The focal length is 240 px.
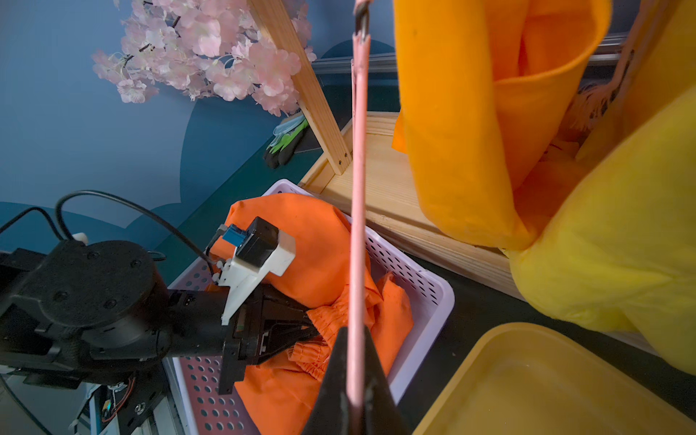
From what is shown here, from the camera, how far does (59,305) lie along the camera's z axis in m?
0.16

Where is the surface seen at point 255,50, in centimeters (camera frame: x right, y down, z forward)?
(-11.2, -17.3, 29.3)

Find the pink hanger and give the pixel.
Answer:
[358,187]

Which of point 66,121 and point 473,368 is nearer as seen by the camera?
point 473,368

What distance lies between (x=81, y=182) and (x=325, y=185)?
0.55 metres

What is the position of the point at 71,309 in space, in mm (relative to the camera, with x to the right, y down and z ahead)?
(-182, 64, 160)

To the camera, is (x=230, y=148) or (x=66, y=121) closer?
(x=66, y=121)

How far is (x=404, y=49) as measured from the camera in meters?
0.09

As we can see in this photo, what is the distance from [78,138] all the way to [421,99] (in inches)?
29.07

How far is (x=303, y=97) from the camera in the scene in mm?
408

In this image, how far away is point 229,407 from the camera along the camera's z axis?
0.29 metres

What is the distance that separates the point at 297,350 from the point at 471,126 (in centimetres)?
26.5

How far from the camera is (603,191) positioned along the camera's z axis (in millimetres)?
76

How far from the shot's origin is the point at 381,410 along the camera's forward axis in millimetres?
62

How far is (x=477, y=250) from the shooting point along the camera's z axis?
276 millimetres

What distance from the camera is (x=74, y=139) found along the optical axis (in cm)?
51.1

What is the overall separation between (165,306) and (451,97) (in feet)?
0.84

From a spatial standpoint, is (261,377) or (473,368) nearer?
(473,368)
